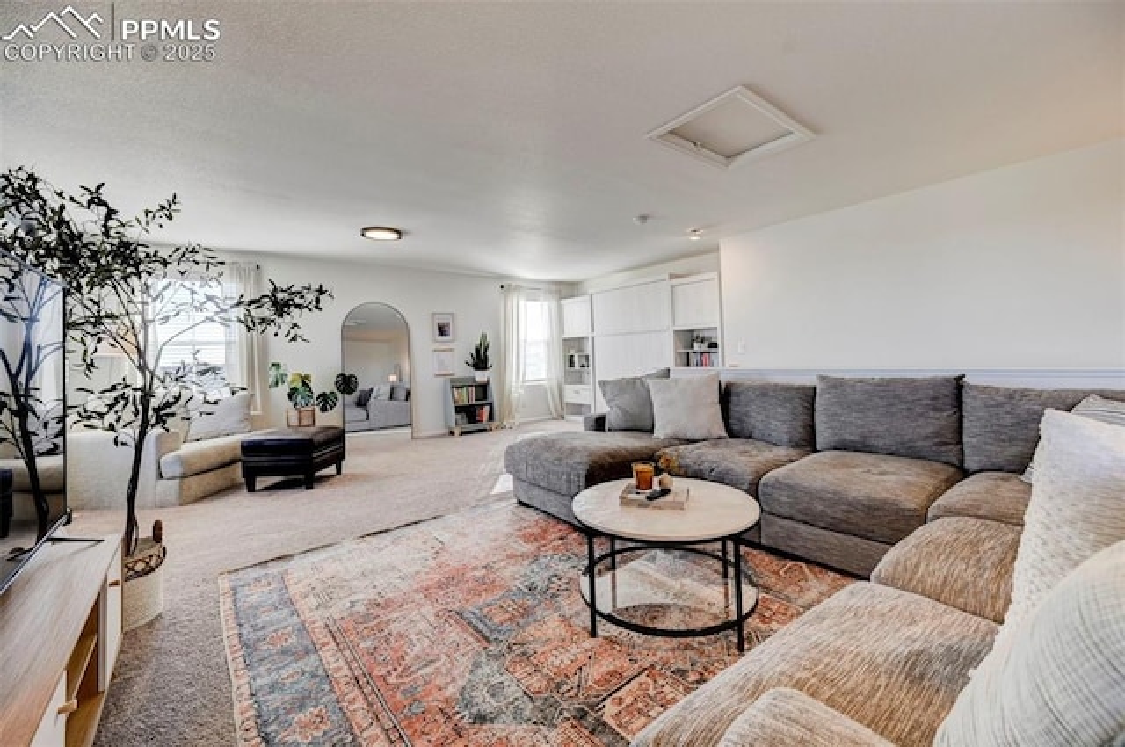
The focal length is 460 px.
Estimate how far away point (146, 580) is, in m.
1.92
